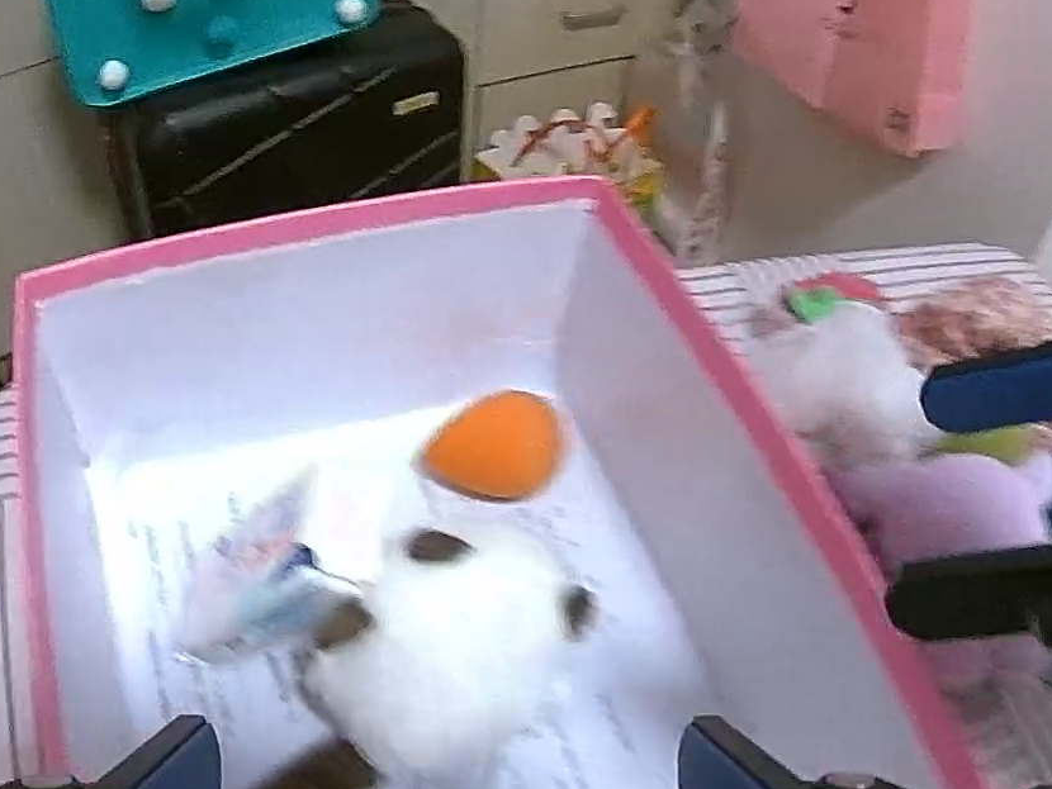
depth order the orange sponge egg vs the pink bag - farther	pink bag
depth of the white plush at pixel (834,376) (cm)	34.4
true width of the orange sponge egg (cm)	4.8
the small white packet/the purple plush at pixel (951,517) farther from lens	purple plush
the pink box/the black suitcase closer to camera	pink box
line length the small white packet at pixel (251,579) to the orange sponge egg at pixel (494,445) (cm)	10.6
